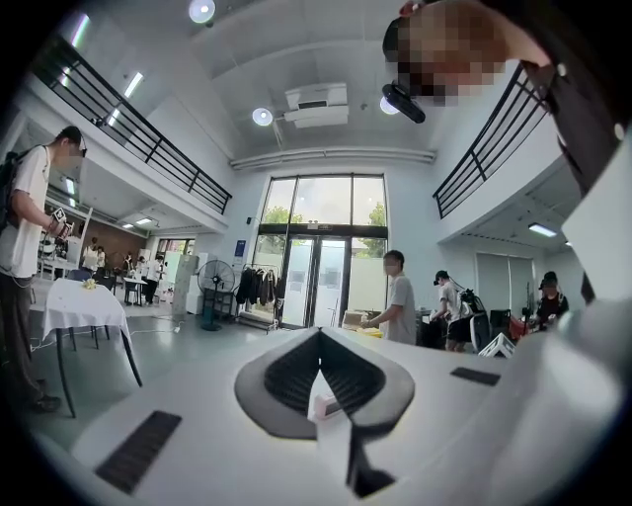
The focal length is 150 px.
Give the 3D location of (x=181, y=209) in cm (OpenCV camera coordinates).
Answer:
(-308.8, -101.0, 263.1)

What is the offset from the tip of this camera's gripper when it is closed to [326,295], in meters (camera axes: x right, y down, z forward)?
(0.236, 0.983, 3.375)

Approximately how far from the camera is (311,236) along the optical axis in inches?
152.82

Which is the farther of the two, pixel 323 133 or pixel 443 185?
pixel 323 133

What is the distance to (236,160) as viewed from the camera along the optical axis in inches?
162.80

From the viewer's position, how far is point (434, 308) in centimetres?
269.9

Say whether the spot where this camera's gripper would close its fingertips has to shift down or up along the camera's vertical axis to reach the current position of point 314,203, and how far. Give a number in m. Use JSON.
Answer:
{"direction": "up", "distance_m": 1.481}

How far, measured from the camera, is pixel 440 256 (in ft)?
9.585

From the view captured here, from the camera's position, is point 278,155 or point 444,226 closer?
point 444,226

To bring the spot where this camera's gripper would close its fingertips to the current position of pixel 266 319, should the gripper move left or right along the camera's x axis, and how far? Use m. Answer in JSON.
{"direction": "left", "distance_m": 1.239}

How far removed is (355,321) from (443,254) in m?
2.650

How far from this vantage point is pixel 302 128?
374.7cm

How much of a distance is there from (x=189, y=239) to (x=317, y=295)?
5287 mm

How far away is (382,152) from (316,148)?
181.0cm

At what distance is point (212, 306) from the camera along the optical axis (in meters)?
3.006

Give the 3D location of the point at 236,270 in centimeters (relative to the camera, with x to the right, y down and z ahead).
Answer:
(-213.7, 46.4, 369.0)

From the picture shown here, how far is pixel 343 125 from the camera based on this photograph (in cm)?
349.8

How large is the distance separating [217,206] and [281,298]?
3382 mm

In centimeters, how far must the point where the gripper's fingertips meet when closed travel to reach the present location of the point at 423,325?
278.4

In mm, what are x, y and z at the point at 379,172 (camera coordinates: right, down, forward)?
(1849, -2353, 3825)

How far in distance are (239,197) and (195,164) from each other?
5.430 feet

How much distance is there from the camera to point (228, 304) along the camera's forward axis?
3.419 metres

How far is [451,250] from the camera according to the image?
288.5 centimetres

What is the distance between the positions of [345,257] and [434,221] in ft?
8.184
